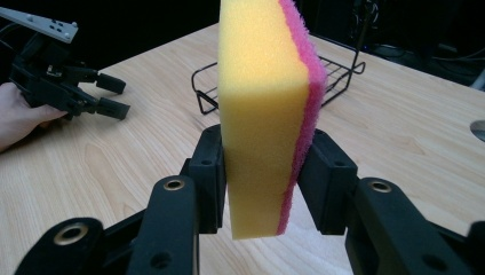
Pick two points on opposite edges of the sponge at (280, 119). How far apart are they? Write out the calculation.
Actual size ~ 2.4 cm
Edges: (221, 119), (316, 119)
Size in the image = 316 - 221 = 95 px
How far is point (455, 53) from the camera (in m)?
1.627
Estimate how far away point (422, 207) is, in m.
0.238
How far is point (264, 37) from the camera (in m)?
0.066
